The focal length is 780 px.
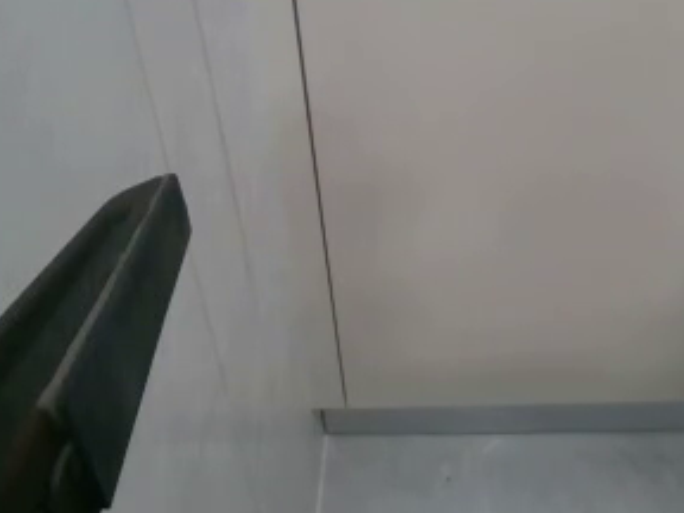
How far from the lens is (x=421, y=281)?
0.62 m

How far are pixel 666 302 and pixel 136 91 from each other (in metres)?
0.48

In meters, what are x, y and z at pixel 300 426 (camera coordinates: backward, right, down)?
(-0.669, -0.033, 0.143)

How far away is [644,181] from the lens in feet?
1.79

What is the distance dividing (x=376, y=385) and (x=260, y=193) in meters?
0.28

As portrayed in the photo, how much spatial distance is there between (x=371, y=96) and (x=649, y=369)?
0.37 metres

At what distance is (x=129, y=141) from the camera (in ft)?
0.97

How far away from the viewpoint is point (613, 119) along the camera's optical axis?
0.52m

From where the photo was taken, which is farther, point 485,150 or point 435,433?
point 435,433

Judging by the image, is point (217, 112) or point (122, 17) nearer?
point (122, 17)

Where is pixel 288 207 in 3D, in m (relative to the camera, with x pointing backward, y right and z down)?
(-0.572, -0.037, -0.036)

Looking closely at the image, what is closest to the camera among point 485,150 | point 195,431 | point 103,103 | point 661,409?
point 103,103

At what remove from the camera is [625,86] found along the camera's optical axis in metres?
0.50

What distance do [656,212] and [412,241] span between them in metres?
0.19

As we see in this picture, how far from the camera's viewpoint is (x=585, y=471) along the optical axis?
0.81 meters

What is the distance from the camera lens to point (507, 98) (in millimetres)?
510

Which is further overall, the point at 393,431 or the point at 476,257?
the point at 393,431

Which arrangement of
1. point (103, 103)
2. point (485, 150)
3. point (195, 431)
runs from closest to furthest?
point (103, 103), point (195, 431), point (485, 150)

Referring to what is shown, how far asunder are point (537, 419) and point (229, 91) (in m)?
0.55

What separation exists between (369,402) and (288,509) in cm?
13.0

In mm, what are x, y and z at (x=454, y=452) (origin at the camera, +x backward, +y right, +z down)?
(-830, 123, 209)

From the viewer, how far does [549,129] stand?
0.52m

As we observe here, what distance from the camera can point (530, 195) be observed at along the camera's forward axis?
0.56 metres
